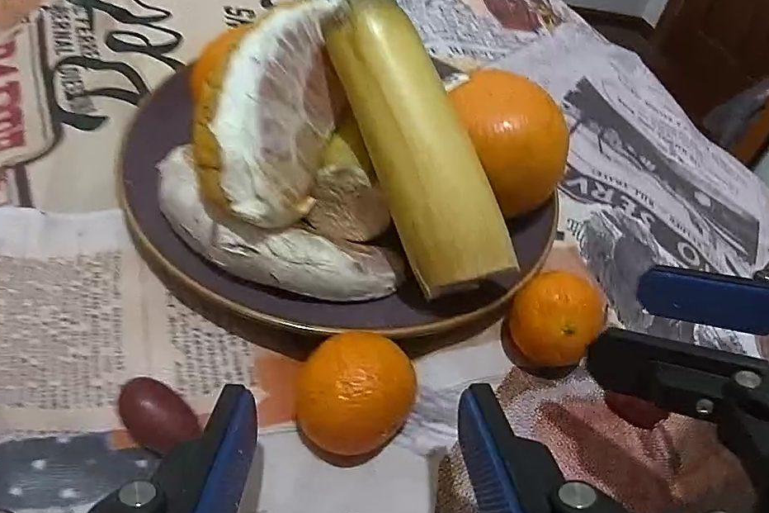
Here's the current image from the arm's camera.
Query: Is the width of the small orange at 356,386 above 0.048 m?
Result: No.
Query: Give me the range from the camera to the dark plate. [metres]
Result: 0.212 m from the camera.
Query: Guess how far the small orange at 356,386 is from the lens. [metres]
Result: Roughly 0.136 m.
